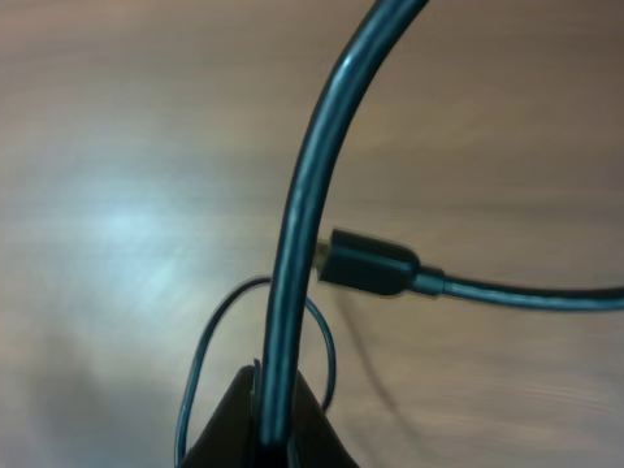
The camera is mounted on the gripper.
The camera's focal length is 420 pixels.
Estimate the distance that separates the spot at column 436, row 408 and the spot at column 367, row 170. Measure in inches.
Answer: about 6.9 in
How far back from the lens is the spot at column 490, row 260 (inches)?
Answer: about 12.0 in
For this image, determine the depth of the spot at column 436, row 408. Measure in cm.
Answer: about 29.7 cm
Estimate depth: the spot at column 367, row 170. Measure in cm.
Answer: about 32.9 cm
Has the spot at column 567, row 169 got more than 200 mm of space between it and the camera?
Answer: yes
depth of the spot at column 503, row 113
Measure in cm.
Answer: about 31.6 cm
